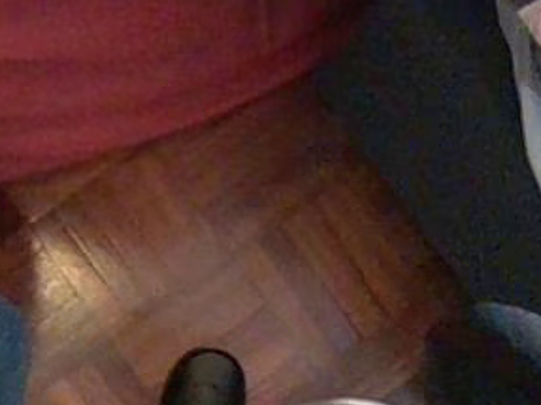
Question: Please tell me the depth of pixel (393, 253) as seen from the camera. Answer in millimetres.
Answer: Measured from the camera, pixel (393, 253) is 672 mm away.

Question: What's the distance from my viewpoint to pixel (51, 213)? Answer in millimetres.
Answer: Seen from the camera, pixel (51, 213) lies at a depth of 627 mm.

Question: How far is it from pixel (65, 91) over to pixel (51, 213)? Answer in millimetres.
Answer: Pixel (65, 91) and pixel (51, 213) sit about 179 mm from each other.

